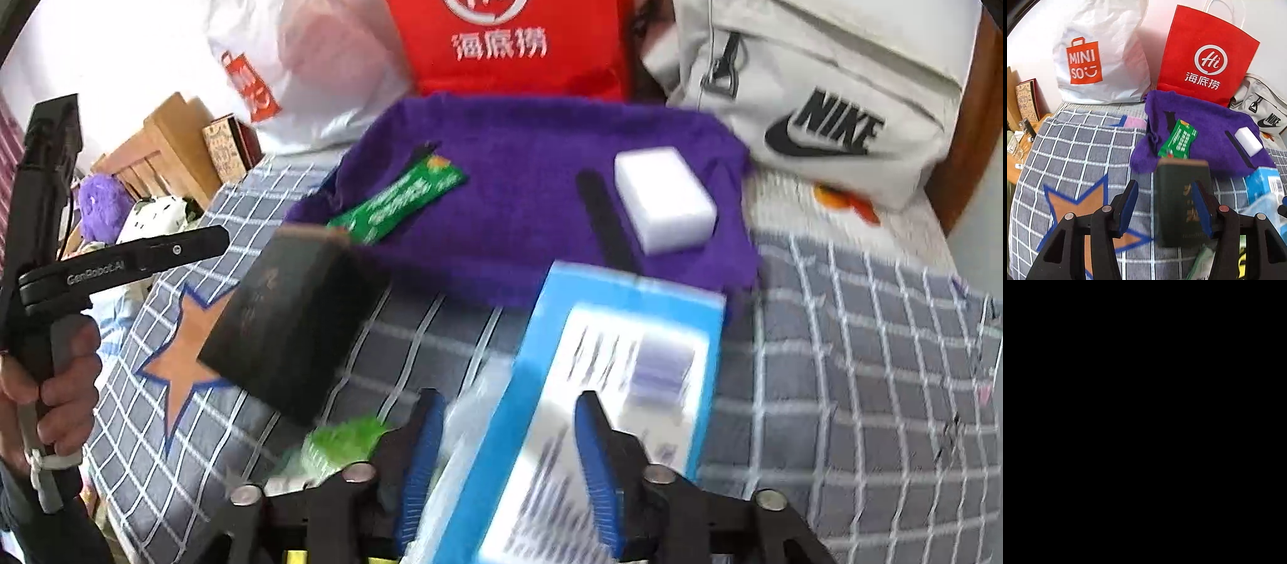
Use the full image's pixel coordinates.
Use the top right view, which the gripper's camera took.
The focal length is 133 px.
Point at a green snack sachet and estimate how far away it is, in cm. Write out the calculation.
Position in the image: (1179, 140)
Edge pixels: (1169, 137), (1189, 149)
Apparent size = sqrt((1189 - 1169)^2 + (149 - 137)^2) = 23 px
True size: about 4.7 cm
Distance = focal length * true size / apparent size = 133 * 4.7 / 23 = 27.2 cm
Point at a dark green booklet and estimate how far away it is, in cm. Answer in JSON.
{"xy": [1182, 204], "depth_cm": 14.7}
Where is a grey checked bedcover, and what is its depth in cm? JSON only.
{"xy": [1076, 150], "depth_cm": 21.3}
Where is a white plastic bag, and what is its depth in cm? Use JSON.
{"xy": [1102, 60], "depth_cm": 17.8}
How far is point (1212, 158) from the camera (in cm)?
27.2
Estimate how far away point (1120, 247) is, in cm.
14.4
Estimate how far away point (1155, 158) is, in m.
0.209
